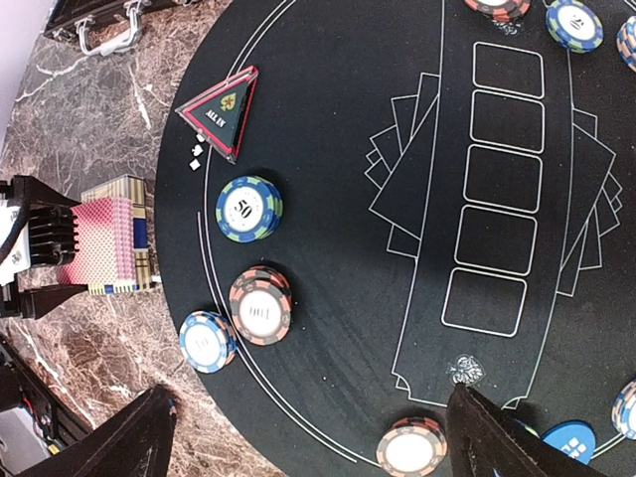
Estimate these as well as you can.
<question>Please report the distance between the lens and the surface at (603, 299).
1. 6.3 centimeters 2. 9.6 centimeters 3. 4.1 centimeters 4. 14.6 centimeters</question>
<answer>4</answer>
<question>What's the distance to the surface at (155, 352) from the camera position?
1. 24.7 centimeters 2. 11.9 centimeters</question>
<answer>1</answer>
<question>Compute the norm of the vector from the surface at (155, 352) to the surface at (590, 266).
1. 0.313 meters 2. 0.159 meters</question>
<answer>1</answer>
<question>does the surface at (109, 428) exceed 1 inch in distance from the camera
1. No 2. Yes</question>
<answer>2</answer>
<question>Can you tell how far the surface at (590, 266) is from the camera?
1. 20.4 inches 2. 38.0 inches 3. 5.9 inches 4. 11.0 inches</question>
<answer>3</answer>
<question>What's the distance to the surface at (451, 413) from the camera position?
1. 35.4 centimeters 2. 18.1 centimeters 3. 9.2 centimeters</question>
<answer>3</answer>
